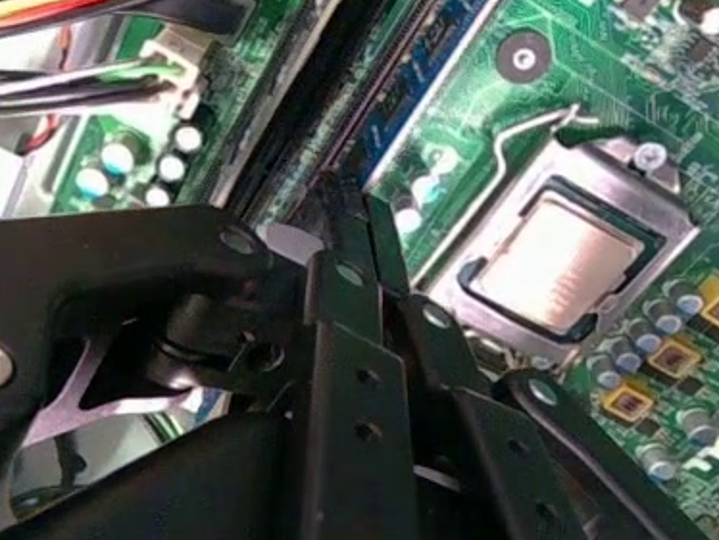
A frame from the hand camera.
Between the spot at (279, 344) and the spot at (350, 198), the more distant from the lens is the spot at (350, 198).
The 3D distance between the spot at (350, 198) and the spot at (191, 348) comes to 6 cm.
In the depth comparison of the spot at (619, 22) and the spot at (191, 348), the closer one is the spot at (191, 348).
From where the picture was taken, the spot at (633, 229) is about 19 cm away.
From where the picture was taken, the spot at (452, 268) is about 20 cm away.
